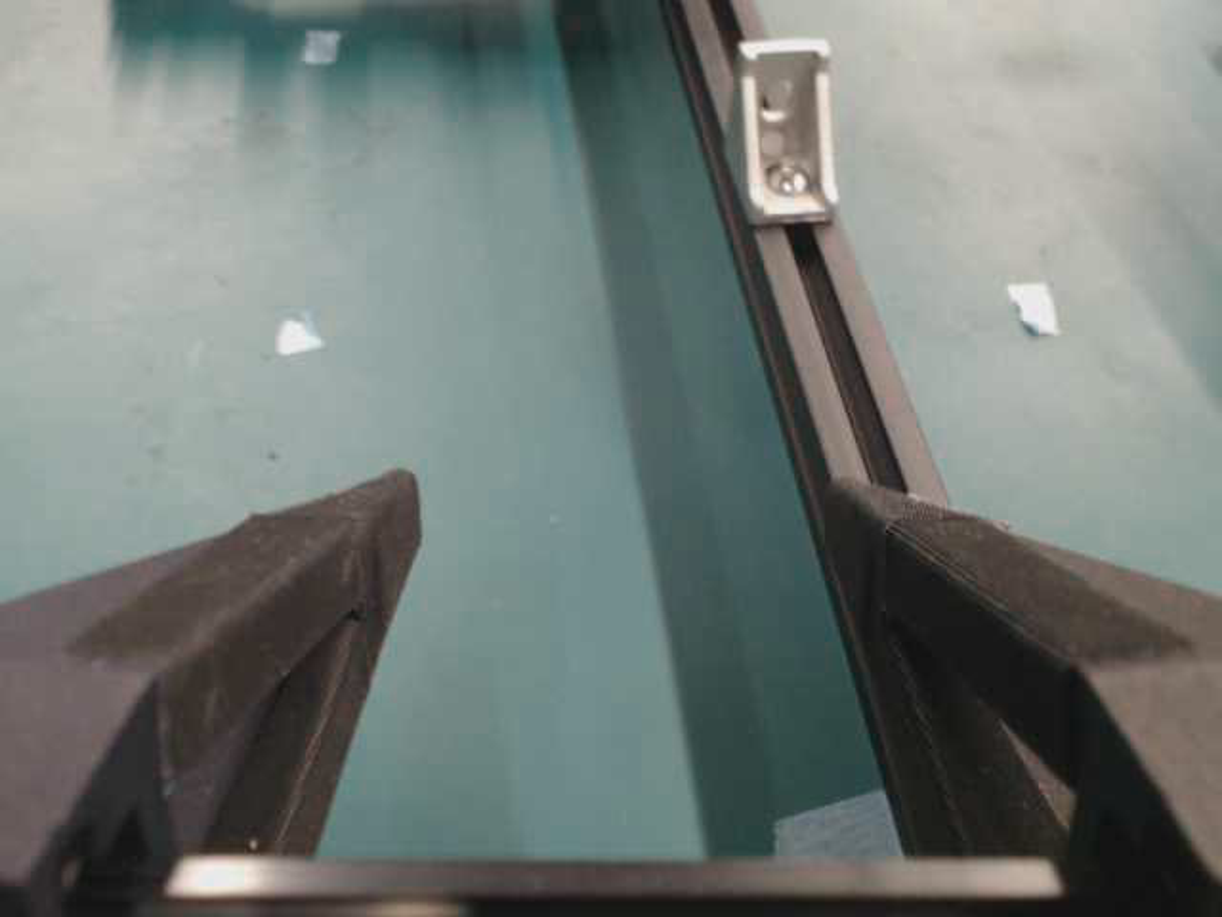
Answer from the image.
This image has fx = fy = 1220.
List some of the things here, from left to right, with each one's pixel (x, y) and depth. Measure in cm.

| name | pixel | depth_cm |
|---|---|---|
| white paper scrap | [300, 335] | 28.2 |
| white paper scrap | [321, 46] | 36.2 |
| silver metal bracket | [779, 132] | 26.7 |
| white paper scrap | [1035, 306] | 29.9 |

